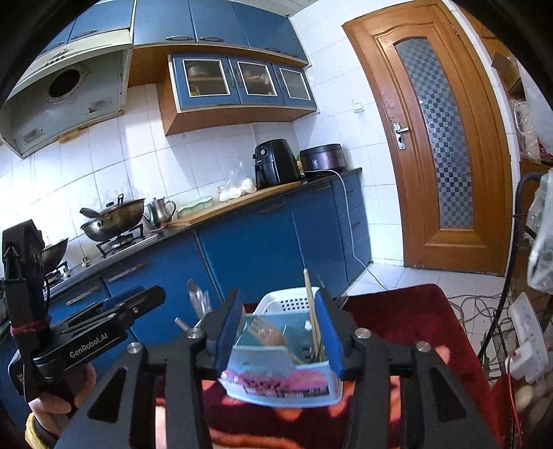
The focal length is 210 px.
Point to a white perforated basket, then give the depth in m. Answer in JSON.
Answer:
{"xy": [290, 300], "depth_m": 0.418}

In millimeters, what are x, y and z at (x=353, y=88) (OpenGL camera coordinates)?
(548, 1091, -1167)

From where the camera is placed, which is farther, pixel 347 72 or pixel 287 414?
pixel 347 72

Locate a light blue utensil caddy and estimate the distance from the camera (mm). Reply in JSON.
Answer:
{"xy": [277, 373], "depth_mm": 219}

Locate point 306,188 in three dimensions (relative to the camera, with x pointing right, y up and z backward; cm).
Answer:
(15.6, 26.9, -109.0)

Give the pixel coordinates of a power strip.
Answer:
(525, 338)

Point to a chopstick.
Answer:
[311,311]

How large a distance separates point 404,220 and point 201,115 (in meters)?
1.45

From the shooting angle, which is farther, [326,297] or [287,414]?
[287,414]

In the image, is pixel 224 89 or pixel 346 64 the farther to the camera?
pixel 346 64

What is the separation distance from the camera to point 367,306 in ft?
1.37

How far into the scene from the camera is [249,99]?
1.04 metres

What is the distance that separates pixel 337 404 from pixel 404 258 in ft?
4.82

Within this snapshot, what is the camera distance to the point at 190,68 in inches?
31.17

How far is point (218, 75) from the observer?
90.2 centimetres

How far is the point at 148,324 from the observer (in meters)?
0.61

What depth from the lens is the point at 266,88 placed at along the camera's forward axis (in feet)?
3.67

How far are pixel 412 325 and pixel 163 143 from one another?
4.570ft

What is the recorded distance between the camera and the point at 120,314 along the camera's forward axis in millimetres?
126

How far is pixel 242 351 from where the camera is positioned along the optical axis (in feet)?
0.71

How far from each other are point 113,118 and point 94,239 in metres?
0.75
